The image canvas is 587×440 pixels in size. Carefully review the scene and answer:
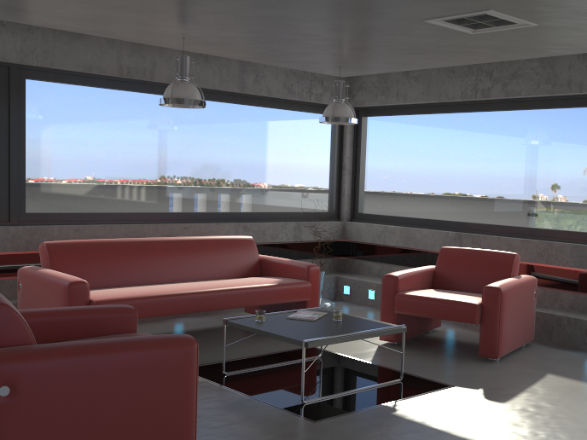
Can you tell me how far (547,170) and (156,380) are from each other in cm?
537

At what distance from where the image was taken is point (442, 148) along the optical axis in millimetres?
8912

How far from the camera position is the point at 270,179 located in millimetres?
9311

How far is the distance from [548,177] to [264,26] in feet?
12.1

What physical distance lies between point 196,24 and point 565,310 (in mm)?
4449

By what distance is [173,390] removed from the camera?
3.92 metres

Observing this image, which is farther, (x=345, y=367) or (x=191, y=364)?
(x=345, y=367)

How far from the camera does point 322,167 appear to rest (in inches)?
388

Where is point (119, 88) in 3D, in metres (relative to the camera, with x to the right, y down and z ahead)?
(-1.77, -1.34, 7.91)

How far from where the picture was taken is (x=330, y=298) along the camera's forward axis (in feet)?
31.0

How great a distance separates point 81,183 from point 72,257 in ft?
4.18

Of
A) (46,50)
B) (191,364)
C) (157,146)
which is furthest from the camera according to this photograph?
(157,146)

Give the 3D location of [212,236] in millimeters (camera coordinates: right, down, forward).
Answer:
(-817, 172, 7787)

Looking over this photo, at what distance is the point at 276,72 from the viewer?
29.8 feet

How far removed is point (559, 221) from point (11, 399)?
5886mm

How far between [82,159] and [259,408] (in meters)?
3.86

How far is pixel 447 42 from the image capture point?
19.7 feet

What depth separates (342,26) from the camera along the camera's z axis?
5624 millimetres

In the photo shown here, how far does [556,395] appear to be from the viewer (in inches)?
213

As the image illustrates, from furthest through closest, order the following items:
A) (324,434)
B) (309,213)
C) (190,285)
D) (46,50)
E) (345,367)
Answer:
(309,213) > (46,50) > (190,285) > (345,367) > (324,434)

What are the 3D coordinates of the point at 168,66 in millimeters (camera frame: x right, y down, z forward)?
(-1308, -1617, 8153)

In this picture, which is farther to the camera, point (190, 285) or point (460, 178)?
point (460, 178)

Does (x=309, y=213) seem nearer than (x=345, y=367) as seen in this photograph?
No
